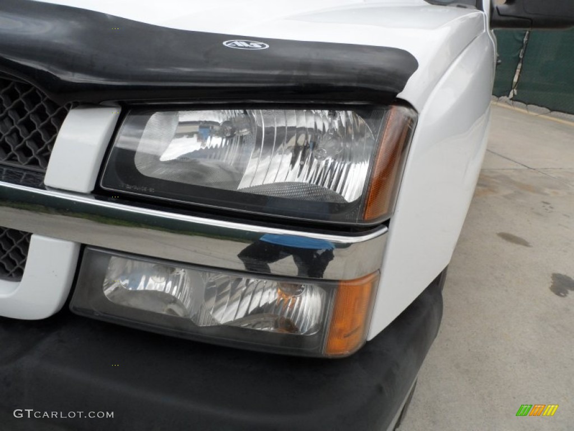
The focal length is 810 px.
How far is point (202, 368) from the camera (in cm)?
128.6
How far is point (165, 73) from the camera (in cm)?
123.6
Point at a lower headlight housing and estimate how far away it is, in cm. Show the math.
Pixel: (226, 305)
Edge pixels: (77, 284), (366, 324)
Size in the image = sqrt((366 - 77)^2 + (324 - 284)^2) = 292 px
Physical size: about 46.9 cm
Distance from the camera = focal length * physical size / size in the image = 810 * 46.9 / 292 = 130.1 cm
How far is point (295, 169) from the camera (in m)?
1.28
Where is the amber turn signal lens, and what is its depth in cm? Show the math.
Pixel: (389, 162)
Edge pixels: (373, 219), (405, 106)
Size in the image = sqrt((405 - 373)^2 + (219 - 106)^2) = 117 px
Physical size: about 18.5 cm
Distance from the camera = focal length * physical size / size in the image = 810 * 18.5 / 117 = 128.1 cm
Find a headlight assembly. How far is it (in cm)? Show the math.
Pixel: (266, 161)
Edge pixels: (110, 156), (402, 163)
Size in the image = sqrt((402 - 110)^2 + (163 - 156)^2) = 292 px
Physical size: about 46.1 cm
Distance from the camera = focal length * physical size / size in the image = 810 * 46.1 / 292 = 127.9 cm
